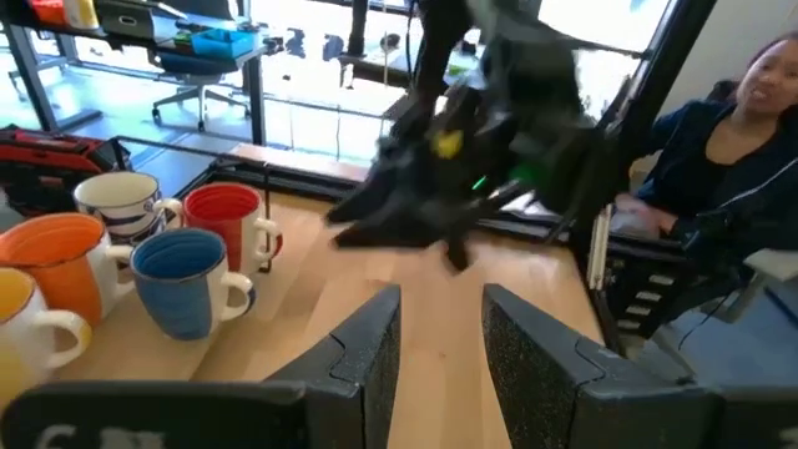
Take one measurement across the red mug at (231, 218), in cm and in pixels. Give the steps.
Physical span: about 13.2 cm
Edge pixels: (199, 187), (272, 257)
Apparent span = sqrt((272 - 199)^2 + (257 - 187)^2) = 101 px
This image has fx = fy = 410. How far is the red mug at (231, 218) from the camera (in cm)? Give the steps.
Depth = focal length * physical span / apparent span = 410 * 13.2 / 101 = 53.6 cm
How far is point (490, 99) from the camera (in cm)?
33.7
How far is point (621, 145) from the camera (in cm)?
65.7
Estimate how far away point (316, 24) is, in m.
2.926
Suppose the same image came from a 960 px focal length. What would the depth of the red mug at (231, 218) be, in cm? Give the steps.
Depth = focal length * physical span / apparent span = 960 * 13.2 / 101 = 125.5 cm
